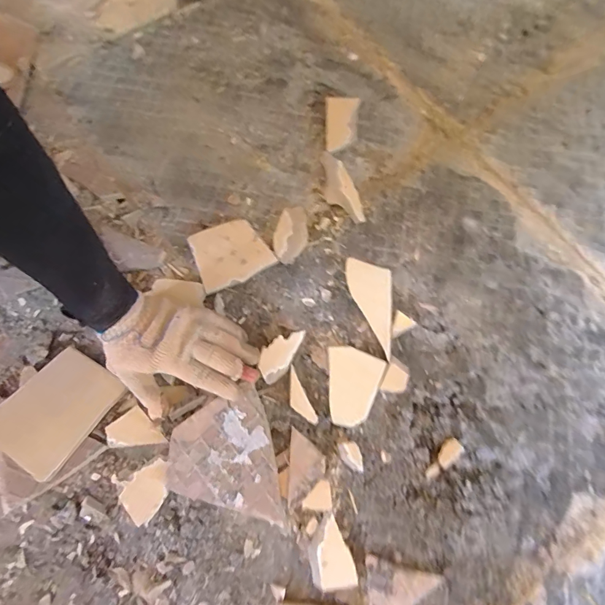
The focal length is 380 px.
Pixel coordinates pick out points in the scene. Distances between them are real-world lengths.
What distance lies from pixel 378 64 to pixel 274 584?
0.77 meters

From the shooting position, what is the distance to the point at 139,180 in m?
0.60

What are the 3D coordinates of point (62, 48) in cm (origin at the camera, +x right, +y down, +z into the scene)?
(-41.7, -44.2, 66.6)

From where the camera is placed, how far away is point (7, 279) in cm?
53.5

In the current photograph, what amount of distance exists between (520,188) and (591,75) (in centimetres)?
27.0

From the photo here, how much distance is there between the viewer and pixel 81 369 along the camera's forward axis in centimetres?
49.3

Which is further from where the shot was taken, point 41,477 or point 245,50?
point 245,50

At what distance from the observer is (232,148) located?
60.6cm

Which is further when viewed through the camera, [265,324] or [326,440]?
[265,324]

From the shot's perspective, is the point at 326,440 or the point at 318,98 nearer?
the point at 326,440

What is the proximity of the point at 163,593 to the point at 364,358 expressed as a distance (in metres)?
0.34

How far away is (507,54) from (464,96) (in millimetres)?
123

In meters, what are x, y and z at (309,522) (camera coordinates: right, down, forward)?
(0.008, 0.251, 0.437)

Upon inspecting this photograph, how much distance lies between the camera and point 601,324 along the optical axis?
1.672 feet

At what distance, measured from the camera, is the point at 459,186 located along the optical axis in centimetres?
58.3

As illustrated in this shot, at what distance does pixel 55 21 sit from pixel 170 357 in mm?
671

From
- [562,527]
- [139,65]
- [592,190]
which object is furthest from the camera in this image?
[139,65]

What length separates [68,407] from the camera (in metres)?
0.48

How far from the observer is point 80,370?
1.617ft

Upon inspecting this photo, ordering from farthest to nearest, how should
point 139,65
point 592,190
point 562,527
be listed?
point 139,65 → point 592,190 → point 562,527

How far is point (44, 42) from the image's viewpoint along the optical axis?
66.2 centimetres

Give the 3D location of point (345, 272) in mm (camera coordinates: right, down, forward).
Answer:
(59, -42, 532)

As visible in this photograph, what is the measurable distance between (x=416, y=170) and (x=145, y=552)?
620 mm
